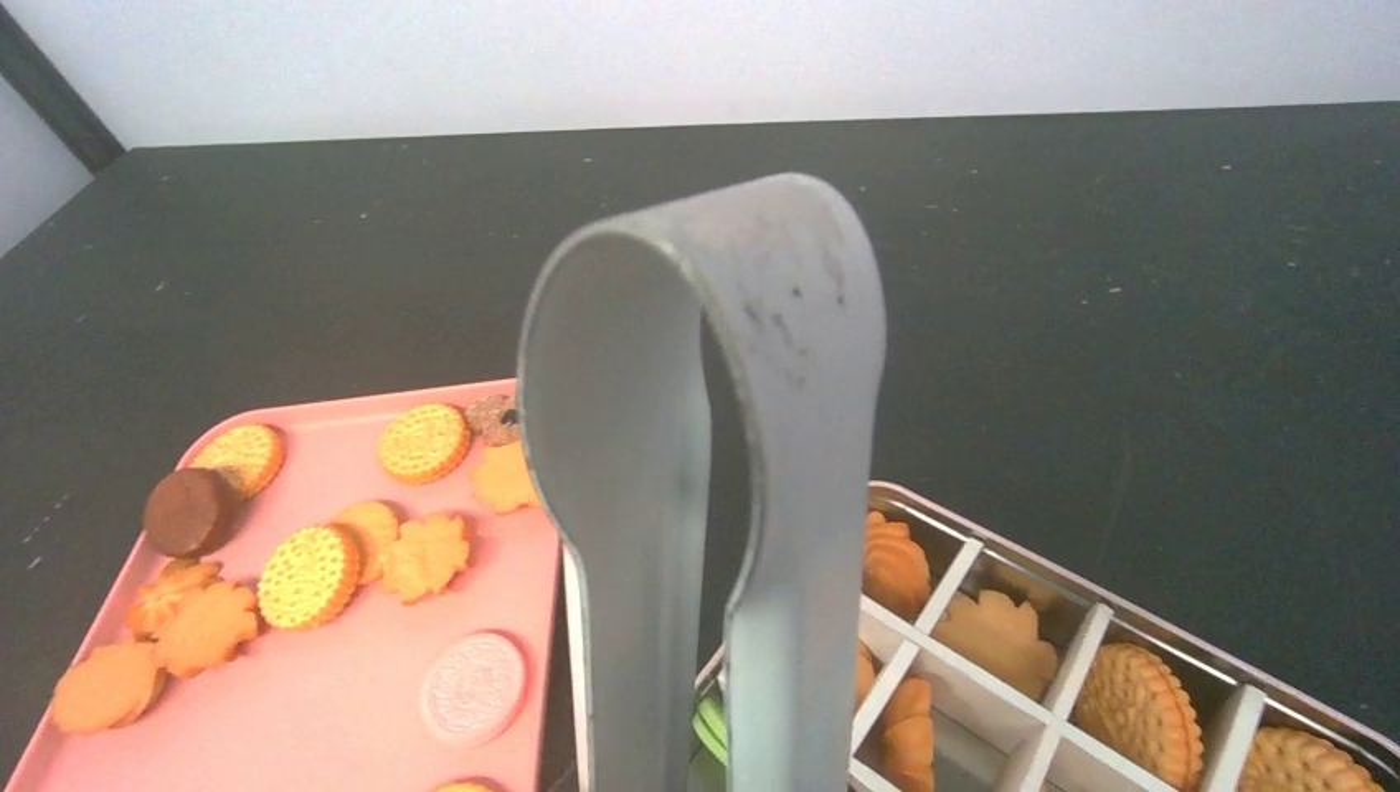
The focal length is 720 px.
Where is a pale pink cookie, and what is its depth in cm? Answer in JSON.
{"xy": [474, 683], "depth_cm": 28.8}
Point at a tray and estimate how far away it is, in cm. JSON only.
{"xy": [294, 718], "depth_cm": 29.4}
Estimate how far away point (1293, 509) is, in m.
0.291
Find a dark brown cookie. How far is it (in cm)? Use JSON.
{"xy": [192, 504], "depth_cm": 34.4}
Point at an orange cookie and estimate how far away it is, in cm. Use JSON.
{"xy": [425, 556], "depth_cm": 31.9}
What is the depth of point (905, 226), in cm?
43.8
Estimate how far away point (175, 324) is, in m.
0.484
